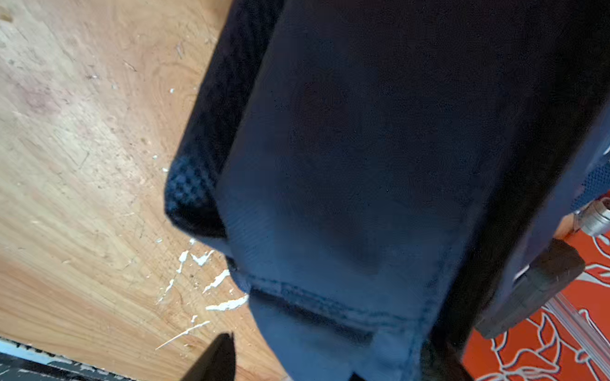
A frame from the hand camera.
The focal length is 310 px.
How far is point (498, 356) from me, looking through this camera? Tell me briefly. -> In this image, the depth of point (498, 356) is roughly 0.753m.
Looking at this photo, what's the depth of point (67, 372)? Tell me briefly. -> The camera's distance to point (67, 372) comes out to 0.271m.
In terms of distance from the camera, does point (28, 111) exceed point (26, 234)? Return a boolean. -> false
